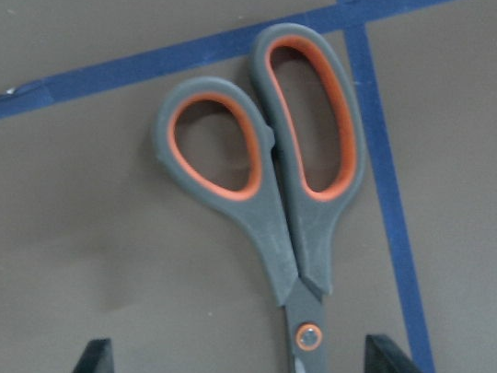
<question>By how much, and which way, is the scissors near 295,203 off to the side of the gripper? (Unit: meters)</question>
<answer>0.022 to the right</answer>
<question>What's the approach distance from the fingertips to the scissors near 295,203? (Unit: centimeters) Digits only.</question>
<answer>0.5</answer>
